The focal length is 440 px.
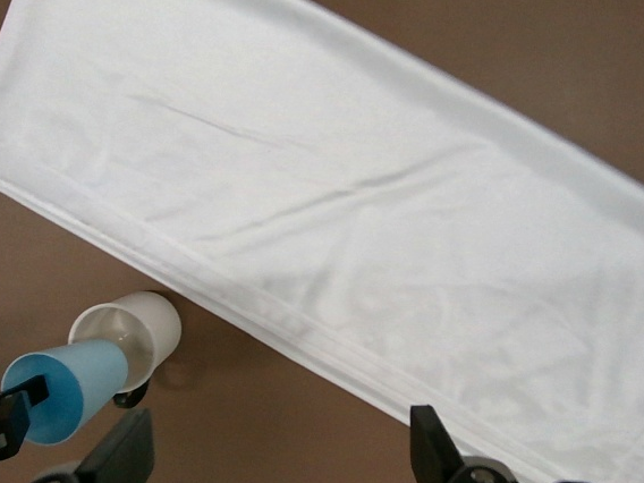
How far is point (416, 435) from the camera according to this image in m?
0.14

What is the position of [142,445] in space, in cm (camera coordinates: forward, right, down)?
(13.6, -5.7, 6.5)

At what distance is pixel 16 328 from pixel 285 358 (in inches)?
11.23

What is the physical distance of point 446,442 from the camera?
0.12 m

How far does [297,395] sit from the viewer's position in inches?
17.12

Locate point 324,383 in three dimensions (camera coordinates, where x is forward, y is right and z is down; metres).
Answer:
(0.432, 0.003, 0.142)

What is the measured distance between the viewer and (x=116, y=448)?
0.389ft

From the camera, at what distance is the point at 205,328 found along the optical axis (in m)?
0.43

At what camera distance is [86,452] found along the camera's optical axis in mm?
456

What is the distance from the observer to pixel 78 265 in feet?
1.44

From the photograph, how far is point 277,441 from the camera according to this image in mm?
442

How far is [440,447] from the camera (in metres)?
0.12

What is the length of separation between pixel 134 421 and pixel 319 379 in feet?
1.03

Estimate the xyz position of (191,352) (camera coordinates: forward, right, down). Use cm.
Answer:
(43.7, -13.3, 11.2)
